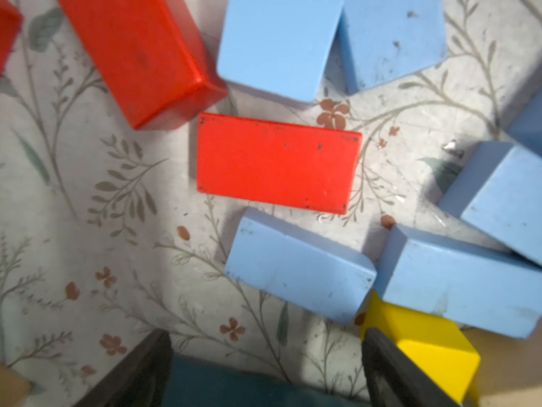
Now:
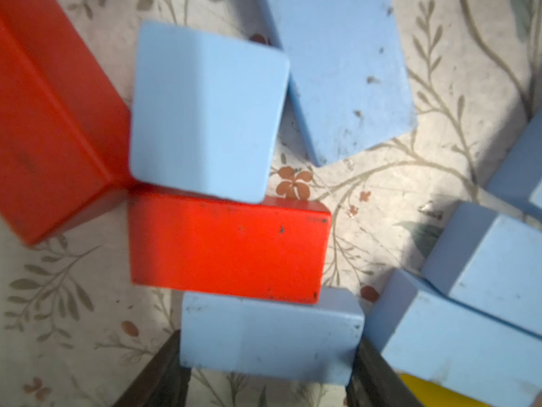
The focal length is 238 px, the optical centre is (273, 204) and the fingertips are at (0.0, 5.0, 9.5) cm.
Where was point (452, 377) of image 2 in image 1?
[451, 308]
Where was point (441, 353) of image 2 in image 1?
[439, 287]
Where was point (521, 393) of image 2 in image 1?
[521, 319]
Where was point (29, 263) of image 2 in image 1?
[111, 169]
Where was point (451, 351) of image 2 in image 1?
[449, 285]
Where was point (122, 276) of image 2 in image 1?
[181, 187]
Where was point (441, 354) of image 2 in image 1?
[439, 288]
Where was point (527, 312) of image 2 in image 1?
[531, 240]
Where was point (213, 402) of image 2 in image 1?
[244, 306]
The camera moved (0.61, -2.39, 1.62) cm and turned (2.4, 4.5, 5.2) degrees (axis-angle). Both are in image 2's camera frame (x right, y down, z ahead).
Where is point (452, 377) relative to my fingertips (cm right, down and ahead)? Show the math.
In image 1: (451, 308)
Lens distortion: small
Without the rotation = (451, 308) rotated by (-2.4, -4.5, -5.2) degrees = (435, 299)
Parallax in y = 299 - 377 = -78 px
Pixels from centre = 299 - 204 = 95 px
Depth = (focal length * move down - pixels from centre * move ahead) / parallax = (238 * (-2.39) - 95 * 1.62) / (-78) = (-568.82 - 153.9) / (-78) = -722.72 / (-78) = 9.3 cm
Right of the camera: about 7.0 cm
Down from the camera: about 6.3 cm
Offset = (right, down, depth) - fingertips = (7.0, 6.3, 9.3) - (0.0, 5.0, 9.5) = (7.0, 1.3, -0.2) cm
Would the fingertips close on that exact spot? no
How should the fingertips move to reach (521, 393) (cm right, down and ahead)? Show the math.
In image 1: (521, 319)
Lens distortion: small
Without the rotation = (521, 319) rotated by (-2.4, -4.5, -5.2) degrees = (498, 301)
Parallax in y = 301 - 393 = -92 px
Pixels from centre = 301 - 204 = 97 px
Depth = (focal length * move down - pixels from centre * move ahead) / parallax = (238 * (-2.39) - 97 * 1.62) / (-92) = (-568.82 - 157.14) / (-92) = -725.96 / (-92) = 7.9 cm
Right of the camera: about 8.3 cm
Down from the camera: about 5.9 cm
Offset = (right, down, depth) - fingertips = (8.3, 5.9, 7.9) - (0.0, 5.0, 9.5) = (8.3, 0.9, -1.6) cm
Would the fingertips close on that exact spot? no
